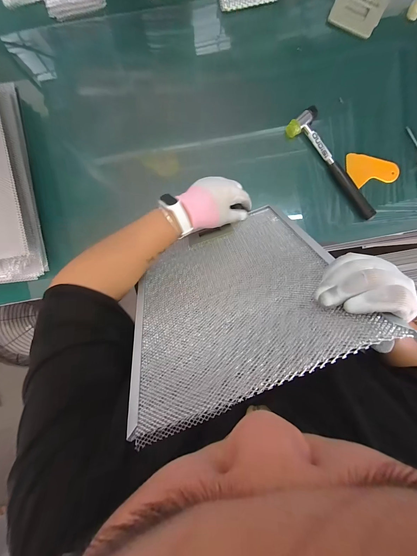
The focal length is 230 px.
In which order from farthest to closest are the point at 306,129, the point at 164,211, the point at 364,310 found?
the point at 306,129
the point at 164,211
the point at 364,310

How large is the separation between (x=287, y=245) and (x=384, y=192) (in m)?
0.452

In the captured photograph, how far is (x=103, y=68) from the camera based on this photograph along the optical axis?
0.528m

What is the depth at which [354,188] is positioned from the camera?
45.1 cm

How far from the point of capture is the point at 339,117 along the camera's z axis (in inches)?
28.35

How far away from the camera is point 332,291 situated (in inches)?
9.17

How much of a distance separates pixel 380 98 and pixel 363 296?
2.254 ft

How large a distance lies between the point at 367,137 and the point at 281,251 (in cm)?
57.4

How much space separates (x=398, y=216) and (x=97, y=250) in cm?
80.9

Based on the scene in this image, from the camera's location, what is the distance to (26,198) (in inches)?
17.51

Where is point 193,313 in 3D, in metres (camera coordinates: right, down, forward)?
(-0.019, 0.048, 0.312)

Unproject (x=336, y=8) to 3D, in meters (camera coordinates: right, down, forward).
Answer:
(0.234, -0.491, 0.425)

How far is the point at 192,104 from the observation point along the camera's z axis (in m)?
0.943

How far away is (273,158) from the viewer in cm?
98.3

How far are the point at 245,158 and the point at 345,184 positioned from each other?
694 mm

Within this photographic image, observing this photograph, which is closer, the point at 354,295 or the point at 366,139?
the point at 354,295

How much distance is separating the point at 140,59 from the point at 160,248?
499 mm

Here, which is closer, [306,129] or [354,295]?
[354,295]

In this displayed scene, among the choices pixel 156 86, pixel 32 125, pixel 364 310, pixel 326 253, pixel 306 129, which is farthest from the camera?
pixel 156 86

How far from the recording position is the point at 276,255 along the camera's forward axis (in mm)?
342

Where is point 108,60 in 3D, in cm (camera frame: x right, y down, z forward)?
(-21.8, -47.5, 52.4)

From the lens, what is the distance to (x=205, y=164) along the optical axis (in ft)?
3.669

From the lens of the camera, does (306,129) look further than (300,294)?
Yes
